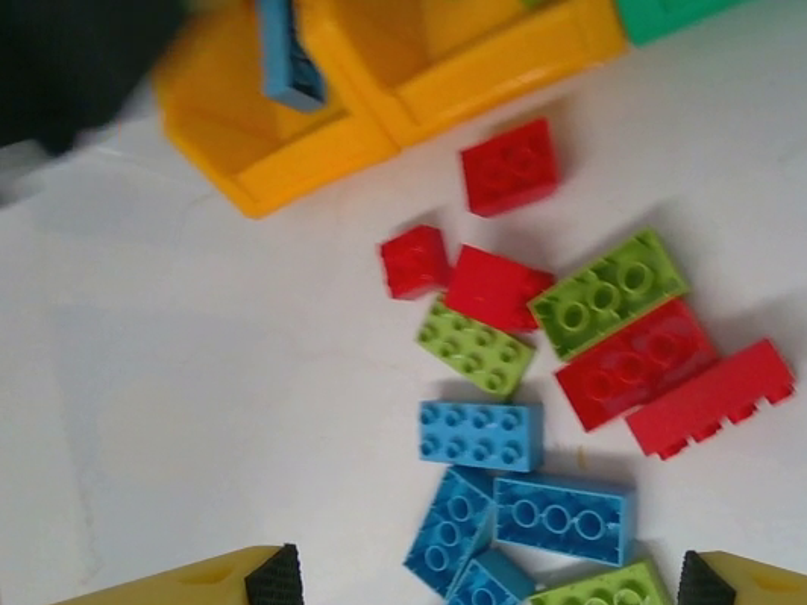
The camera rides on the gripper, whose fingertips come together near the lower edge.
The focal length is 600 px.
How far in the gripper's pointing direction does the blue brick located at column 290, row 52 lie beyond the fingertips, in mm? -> In the pointing direction, the distance still to close between the jaws and the blue brick located at column 290, row 52 is 315 mm.
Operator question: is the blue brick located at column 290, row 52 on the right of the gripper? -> no
